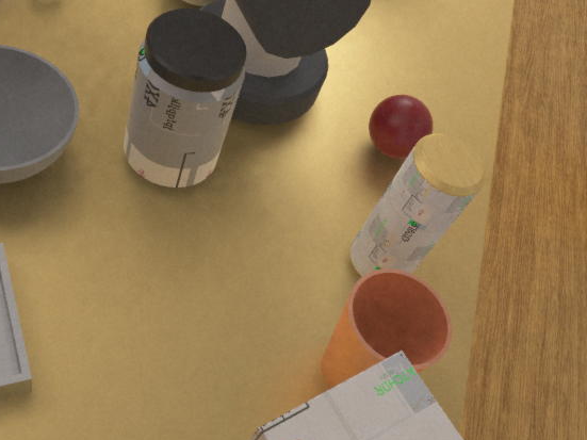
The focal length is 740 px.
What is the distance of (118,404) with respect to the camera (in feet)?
1.582

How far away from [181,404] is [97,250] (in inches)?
5.10

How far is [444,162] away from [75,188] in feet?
0.906

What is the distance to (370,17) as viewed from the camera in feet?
2.581

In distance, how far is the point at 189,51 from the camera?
0.503 meters

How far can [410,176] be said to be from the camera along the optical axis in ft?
1.652

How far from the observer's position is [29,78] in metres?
0.575

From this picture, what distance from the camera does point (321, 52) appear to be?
67.9 cm

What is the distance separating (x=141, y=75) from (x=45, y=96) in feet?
0.360

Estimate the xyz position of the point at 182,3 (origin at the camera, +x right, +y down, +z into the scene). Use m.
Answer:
(-0.107, -0.209, 0.715)

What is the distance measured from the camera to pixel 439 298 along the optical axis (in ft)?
1.620

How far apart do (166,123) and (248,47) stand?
131 millimetres

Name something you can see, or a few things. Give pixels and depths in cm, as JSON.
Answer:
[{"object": "bowl", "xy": [2, 113], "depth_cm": 57.8}, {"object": "jar", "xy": [183, 96], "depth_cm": 50.3}]

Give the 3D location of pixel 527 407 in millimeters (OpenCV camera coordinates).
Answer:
(470, 376, 1503)

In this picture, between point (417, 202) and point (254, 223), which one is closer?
point (417, 202)

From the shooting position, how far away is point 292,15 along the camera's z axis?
562 millimetres

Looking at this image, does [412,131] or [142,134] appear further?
[412,131]
